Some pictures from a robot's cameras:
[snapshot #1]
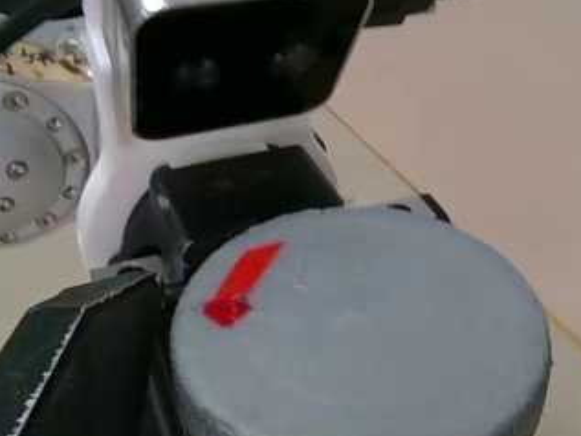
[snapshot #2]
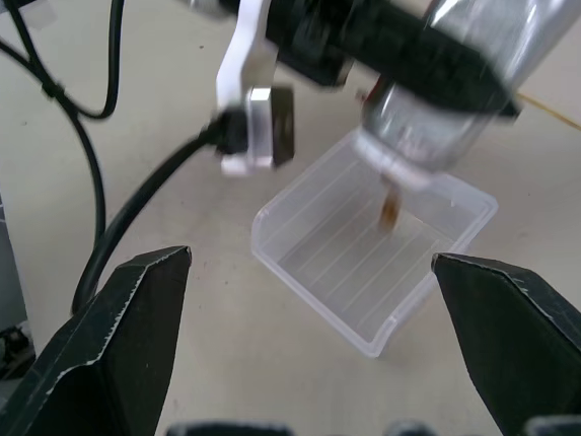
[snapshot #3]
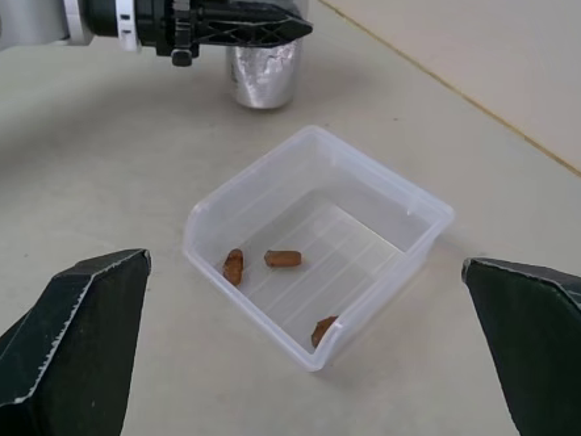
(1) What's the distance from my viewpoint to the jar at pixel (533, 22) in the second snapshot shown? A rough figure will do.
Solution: 15 cm
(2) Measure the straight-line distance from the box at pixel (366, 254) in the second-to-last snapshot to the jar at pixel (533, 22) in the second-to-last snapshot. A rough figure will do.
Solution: 15 cm
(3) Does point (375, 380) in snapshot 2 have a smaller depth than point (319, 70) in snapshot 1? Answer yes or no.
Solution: no
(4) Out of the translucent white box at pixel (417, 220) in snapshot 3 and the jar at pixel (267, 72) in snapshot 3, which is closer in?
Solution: the translucent white box
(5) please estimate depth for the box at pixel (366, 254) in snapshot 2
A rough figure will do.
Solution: 25 cm
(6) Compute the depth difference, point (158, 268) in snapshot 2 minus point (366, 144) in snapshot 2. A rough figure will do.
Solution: -11 cm
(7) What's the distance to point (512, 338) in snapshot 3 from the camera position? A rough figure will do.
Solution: 9 cm
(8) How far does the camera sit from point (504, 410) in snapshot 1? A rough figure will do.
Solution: 8 cm
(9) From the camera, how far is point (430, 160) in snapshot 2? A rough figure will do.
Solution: 18 cm
